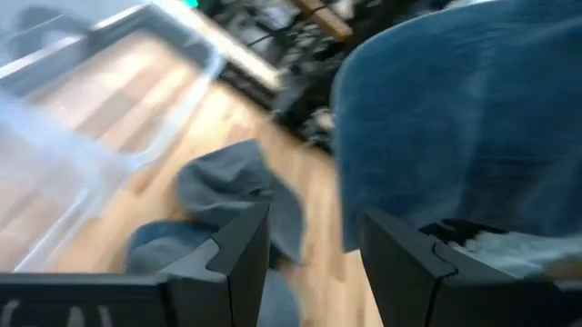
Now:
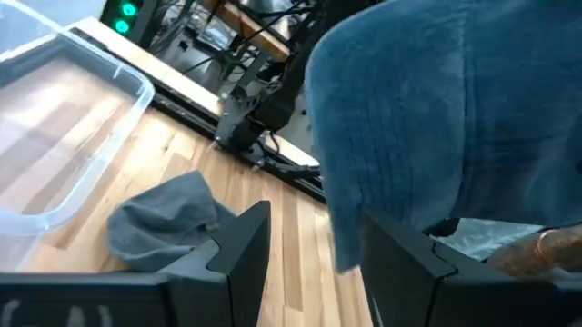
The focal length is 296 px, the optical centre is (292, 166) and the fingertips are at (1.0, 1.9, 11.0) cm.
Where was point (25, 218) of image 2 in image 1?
[119, 156]
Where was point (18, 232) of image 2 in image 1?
[113, 168]
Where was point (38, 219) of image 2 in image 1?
[130, 158]
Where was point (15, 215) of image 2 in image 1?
[112, 153]
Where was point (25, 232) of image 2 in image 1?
[119, 167]
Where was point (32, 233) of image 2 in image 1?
[125, 170]
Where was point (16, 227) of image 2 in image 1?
[112, 163]
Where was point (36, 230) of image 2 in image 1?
[129, 167]
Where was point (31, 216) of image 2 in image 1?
[124, 156]
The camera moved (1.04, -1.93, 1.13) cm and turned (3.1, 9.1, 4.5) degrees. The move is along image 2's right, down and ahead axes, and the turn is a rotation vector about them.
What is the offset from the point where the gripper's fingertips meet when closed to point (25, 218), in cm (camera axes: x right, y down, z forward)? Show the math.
Same point in image 1: (119, 156)
Lens distortion: small
With the camera's turn undone = (119, 156) rotated by (-3.1, -9.1, -4.5) degrees = (49, 189)
Disparity in y = 189 - 218 = -29 px
Pixels from centre = 189 - 166 = 23 px
Depth = (focal length · move down - pixels from centre · move ahead) / disparity = (296 · (-1.93) - 23 · 1.13) / (-29) = (-571.28 - 25.99) / (-29) = -597.27 / (-29) = 20.6 cm
Right of the camera ≈ -19.0 cm
Down from the camera ≈ 3.7 cm
Offset = (right, down, depth) - fingertips = (-19.0, 3.7, 20.6) - (1.0, 1.9, 11.0) = (-20.0, 1.8, 9.6) cm
If I closed now, would that point be between the fingertips? no
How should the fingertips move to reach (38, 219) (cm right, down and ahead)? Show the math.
Same point in image 1: (130, 158)
Lens distortion: small
With the camera's turn undone = (130, 158) rotated by (-3.1, -9.1, -4.5) degrees = (63, 190)
Disparity in y = 190 - 219 = -29 px
Pixels from centre = 190 - 166 = 24 px
Depth = (focal length · move down - pixels from centre · move ahead) / disparity = (296 · (-1.93) - 24 · 1.13) / (-29) = (-571.28 - 27.12) / (-29) = -598.4 / (-29) = 20.6 cm
Right of the camera ≈ -18.0 cm
Down from the camera ≈ 3.8 cm
Offset = (right, down, depth) - fingertips = (-18.0, 3.8, 20.6) - (1.0, 1.9, 11.0) = (-19.0, 1.9, 9.6) cm
If I closed now, would that point be between the fingertips? no
